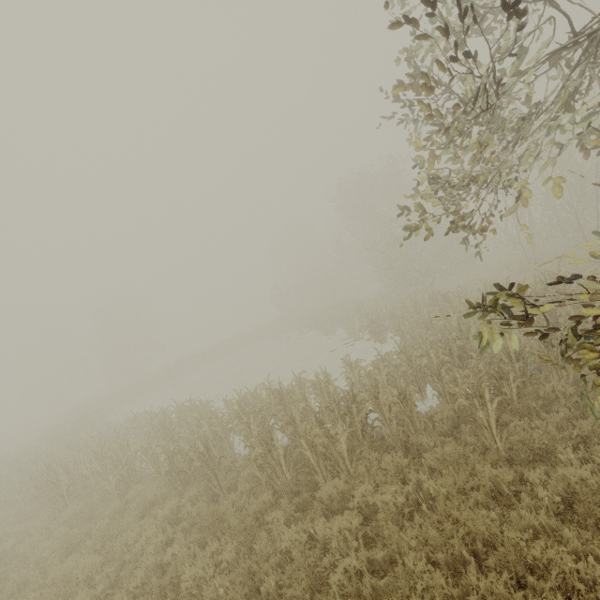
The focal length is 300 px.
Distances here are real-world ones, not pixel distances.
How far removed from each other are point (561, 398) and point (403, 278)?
1846 centimetres

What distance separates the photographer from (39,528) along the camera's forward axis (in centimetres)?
1048

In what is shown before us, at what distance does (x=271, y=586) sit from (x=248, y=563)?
22.6 inches

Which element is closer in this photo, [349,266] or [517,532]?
[517,532]

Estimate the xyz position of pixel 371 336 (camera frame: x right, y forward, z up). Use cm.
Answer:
(443, 1853, -223)

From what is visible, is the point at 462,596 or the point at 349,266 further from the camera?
the point at 349,266

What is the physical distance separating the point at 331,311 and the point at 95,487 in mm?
21752

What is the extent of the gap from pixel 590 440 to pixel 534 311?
3.91 m

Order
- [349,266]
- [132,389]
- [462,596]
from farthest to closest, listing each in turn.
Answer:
[349,266], [132,389], [462,596]

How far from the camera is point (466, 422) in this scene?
23.5ft

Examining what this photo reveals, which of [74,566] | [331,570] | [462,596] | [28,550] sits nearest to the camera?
[462,596]

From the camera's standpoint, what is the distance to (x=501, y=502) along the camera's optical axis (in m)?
5.12

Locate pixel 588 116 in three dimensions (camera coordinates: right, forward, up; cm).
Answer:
(372, 387, 236)

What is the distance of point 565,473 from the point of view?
4543 mm

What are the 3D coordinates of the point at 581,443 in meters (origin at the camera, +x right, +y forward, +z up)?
(5.14, 5.47, -2.63)

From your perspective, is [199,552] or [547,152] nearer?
[199,552]

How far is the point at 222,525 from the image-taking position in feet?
23.2

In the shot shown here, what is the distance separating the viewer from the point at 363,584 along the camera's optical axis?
4.47 meters

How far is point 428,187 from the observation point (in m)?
5.12

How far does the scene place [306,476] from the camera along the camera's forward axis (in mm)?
7352

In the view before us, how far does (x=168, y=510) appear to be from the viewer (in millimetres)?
7945
